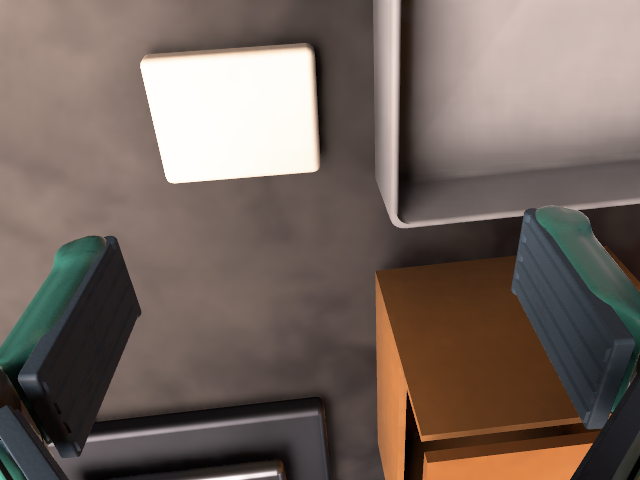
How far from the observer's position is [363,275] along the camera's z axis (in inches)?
10.05

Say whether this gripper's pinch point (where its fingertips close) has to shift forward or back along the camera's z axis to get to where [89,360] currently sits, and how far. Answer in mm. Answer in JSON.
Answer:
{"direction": "back", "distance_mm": 22}

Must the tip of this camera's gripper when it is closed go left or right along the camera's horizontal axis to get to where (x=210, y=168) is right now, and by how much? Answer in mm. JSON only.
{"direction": "left", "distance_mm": 42}

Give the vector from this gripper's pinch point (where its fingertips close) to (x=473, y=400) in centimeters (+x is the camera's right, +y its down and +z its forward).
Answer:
(5.3, 5.1, 5.4)

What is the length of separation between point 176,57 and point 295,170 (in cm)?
5.9

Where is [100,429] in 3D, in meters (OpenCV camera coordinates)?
(-0.116, 0.100, 0.288)

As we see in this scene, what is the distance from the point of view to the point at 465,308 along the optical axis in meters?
0.229

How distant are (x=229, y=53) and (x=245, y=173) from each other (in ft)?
0.147

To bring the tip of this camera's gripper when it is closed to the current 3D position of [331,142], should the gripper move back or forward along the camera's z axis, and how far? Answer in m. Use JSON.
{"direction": "forward", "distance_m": 0.080}

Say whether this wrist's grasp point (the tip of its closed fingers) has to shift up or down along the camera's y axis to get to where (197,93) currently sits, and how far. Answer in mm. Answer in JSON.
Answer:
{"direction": "up", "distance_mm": 56}

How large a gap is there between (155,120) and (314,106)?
0.187 feet

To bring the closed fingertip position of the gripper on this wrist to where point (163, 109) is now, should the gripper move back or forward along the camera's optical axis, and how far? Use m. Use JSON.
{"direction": "forward", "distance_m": 0.057}

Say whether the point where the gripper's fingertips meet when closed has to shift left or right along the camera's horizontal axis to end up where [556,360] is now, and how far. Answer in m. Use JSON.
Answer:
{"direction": "right", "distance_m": 0.049}

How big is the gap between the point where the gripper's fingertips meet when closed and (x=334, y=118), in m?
0.091

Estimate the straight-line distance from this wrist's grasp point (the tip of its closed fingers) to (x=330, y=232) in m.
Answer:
0.104

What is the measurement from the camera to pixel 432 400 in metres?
0.192

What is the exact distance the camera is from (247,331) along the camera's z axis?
26.9 cm

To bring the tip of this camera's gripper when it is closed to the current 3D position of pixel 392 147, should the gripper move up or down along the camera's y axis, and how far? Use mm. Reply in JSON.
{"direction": "up", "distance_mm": 36}

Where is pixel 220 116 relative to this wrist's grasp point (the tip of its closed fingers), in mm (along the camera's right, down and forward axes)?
(-36, -50, 60)

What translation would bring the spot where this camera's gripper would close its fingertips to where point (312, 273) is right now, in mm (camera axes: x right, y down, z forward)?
(-4, 10, 116)
